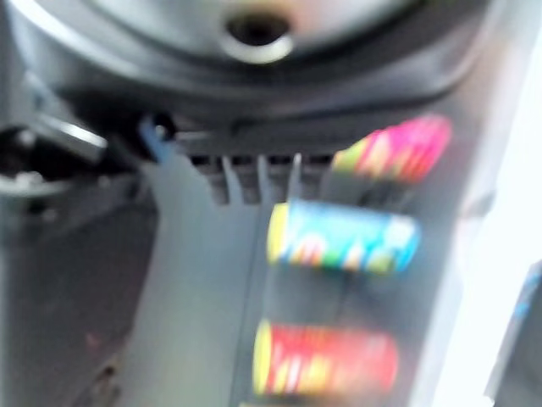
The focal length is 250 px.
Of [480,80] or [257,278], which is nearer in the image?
[480,80]

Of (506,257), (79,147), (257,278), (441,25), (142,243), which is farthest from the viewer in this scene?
(257,278)

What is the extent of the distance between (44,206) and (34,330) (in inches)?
1.34

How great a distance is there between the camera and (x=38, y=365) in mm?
70

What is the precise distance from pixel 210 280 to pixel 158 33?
1.617 ft

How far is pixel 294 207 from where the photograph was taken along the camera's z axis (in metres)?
0.35

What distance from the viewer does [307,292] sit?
1.681 feet

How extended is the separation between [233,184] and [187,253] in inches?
6.22

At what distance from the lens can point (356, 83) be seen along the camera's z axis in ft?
0.16

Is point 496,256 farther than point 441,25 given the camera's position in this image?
Yes

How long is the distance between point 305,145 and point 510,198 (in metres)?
0.28

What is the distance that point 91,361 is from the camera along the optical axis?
0.09 metres

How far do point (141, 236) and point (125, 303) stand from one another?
0.086 feet

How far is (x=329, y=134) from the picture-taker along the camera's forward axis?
0.204 feet

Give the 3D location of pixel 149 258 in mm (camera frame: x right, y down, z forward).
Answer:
(-46, 17, 97)

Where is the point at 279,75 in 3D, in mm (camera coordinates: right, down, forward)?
(2, -26, 48)

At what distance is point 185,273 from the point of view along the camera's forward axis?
493mm

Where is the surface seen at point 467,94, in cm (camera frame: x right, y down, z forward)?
(23.6, -14.1, 30.5)

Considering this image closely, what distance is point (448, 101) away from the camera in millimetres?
333

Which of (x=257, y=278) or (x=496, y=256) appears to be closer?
(x=496, y=256)

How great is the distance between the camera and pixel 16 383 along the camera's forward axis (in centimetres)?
6.6

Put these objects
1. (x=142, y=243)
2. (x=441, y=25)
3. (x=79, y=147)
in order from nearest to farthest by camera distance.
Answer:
(x=441, y=25)
(x=79, y=147)
(x=142, y=243)
